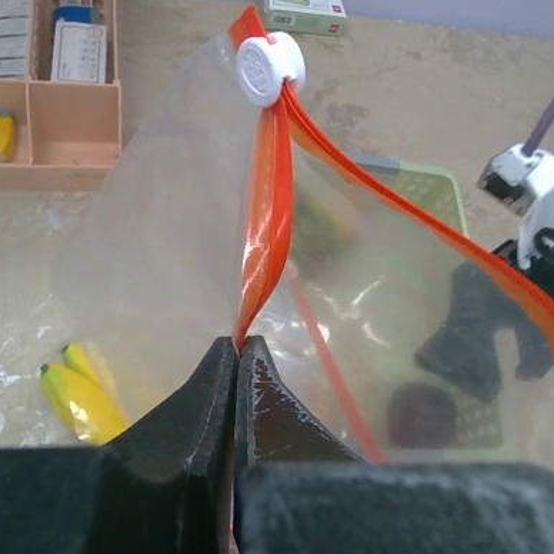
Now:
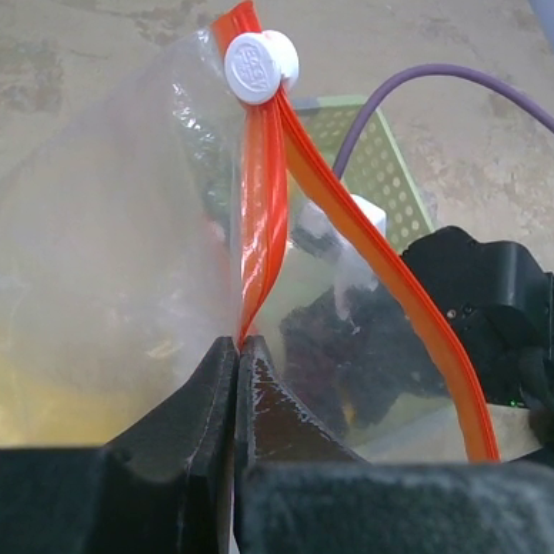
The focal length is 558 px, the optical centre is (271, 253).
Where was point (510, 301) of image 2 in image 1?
moved
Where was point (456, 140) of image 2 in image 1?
out of view
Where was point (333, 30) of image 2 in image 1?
[445, 119]
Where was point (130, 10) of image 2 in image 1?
hidden
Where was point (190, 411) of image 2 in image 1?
on the gripper
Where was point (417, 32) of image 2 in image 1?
[525, 122]
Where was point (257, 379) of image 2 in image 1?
on the gripper
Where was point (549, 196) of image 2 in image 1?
out of view
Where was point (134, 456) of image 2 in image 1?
on the gripper
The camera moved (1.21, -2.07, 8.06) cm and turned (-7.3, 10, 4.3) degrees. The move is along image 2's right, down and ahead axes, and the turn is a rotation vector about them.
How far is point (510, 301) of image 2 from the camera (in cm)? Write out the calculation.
In image 1: it moved, so can't triangulate
Depth: about 23.8 cm
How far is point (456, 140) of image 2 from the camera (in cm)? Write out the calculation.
In image 1: out of view, so can't triangulate
Depth: about 67.3 cm
